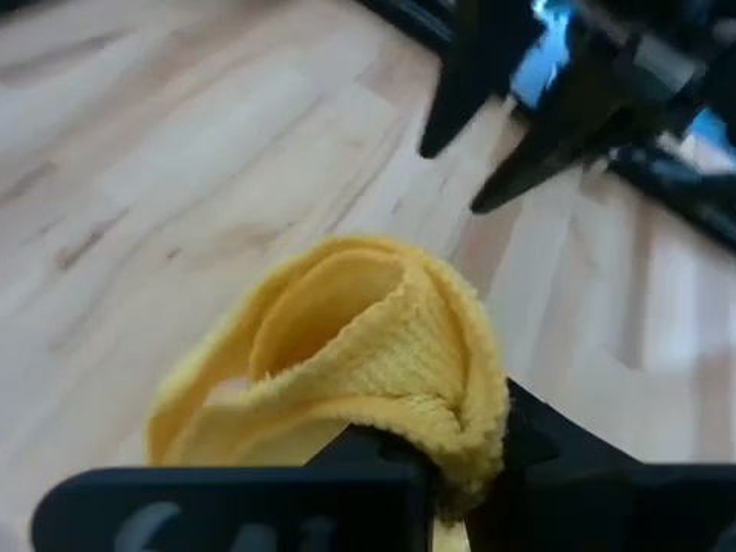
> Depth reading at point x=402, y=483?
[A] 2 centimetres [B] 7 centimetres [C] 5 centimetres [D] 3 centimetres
[D]
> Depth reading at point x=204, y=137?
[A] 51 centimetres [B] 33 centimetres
[B]
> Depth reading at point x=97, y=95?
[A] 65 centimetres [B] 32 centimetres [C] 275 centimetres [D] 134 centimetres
[B]
